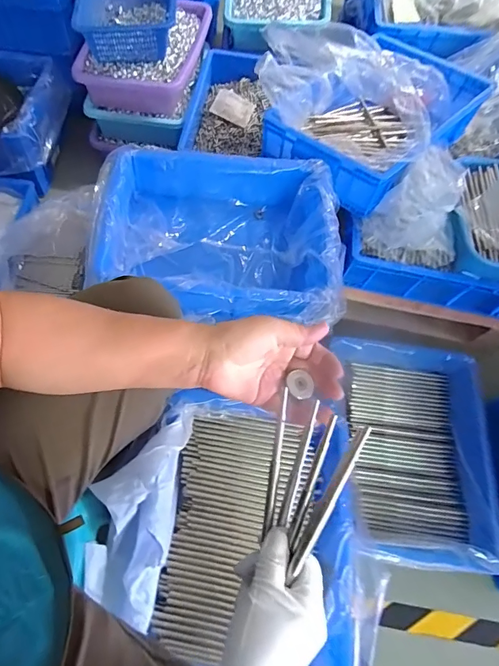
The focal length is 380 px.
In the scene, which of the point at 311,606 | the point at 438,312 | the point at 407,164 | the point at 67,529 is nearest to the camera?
the point at 311,606

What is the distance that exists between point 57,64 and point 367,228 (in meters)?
0.963

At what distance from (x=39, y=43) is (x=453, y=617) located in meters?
1.662

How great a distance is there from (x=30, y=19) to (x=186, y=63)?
0.447 metres

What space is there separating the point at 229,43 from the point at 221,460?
1.175 m

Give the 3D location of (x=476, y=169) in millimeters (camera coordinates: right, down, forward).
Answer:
(474, -352, 931)

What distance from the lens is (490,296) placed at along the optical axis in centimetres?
91.5

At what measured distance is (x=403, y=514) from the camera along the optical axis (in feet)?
2.642

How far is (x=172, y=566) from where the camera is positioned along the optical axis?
0.598 meters

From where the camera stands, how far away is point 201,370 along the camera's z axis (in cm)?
34.5

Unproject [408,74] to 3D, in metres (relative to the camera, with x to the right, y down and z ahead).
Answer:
(0.319, -0.544, 0.884)

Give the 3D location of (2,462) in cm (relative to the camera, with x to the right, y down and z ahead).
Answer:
(-25.6, 13.4, 35.2)

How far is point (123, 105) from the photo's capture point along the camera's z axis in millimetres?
957

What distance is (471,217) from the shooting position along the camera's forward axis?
34.15 inches

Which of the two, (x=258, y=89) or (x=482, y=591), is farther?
(x=258, y=89)

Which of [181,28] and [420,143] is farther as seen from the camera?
[181,28]

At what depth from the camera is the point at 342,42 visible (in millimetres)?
907

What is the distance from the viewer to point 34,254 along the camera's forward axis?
32.16 inches

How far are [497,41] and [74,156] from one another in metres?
1.207

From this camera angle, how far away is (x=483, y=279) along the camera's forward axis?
0.857 meters

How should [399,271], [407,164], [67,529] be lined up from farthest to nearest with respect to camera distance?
[399,271] > [407,164] > [67,529]

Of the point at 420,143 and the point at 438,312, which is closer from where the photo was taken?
the point at 420,143

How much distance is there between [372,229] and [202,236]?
352 mm
